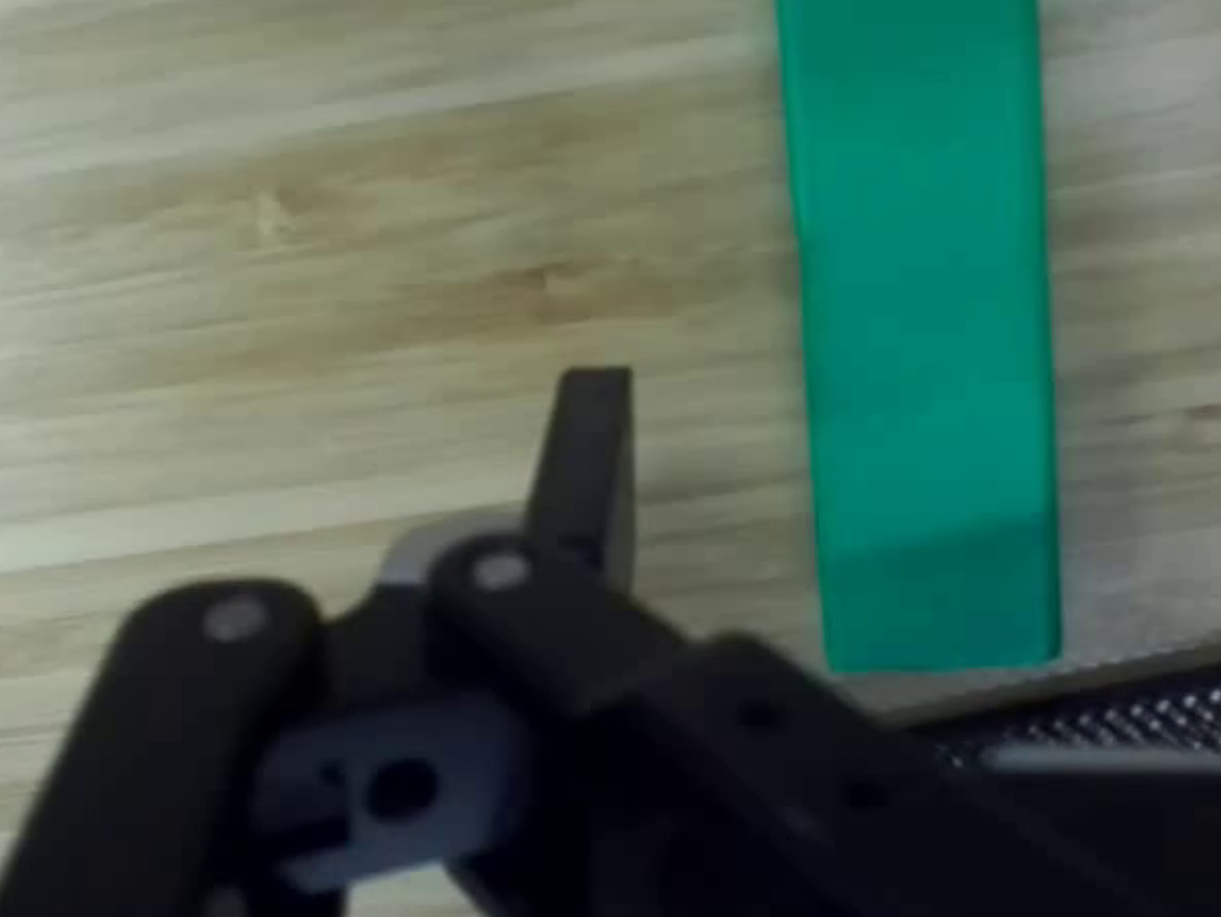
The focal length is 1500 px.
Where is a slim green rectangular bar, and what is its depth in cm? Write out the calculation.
Location: (909, 37)
Edges: (803, 301), (1045, 286)
Size in the image = sqrt((1045 - 803)^2 + (301 - 286)^2) = 242 px
Physical size ≈ 2.7 cm
Depth = focal length * physical size / size in the image = 1500 * 2.7 / 242 = 16.7 cm
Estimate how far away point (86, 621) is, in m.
0.203
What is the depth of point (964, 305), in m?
0.168
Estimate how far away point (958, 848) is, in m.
0.079
